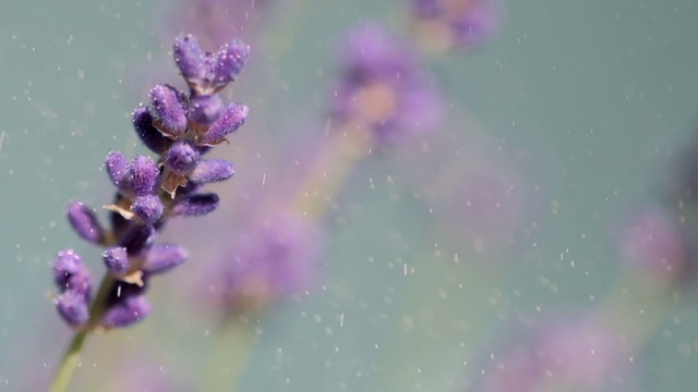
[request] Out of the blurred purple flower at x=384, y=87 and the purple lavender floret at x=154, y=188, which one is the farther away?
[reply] the blurred purple flower
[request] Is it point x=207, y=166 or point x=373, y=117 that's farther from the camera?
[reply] point x=373, y=117
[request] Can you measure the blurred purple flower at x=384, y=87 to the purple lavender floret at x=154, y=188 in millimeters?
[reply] 119 mm
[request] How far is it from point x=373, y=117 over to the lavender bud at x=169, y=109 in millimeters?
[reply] 110 mm
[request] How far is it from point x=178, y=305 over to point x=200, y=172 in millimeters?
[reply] 108 mm
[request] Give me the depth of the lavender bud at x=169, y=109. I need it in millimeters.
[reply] 201 mm
